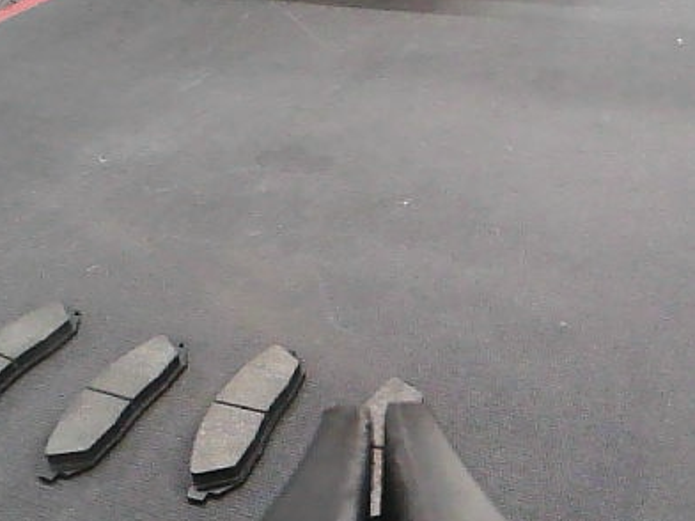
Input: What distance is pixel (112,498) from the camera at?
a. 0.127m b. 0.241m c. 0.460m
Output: c. 0.460m
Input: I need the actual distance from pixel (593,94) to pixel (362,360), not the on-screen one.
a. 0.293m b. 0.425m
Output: b. 0.425m
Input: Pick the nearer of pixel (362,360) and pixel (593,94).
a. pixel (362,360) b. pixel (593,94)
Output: a. pixel (362,360)
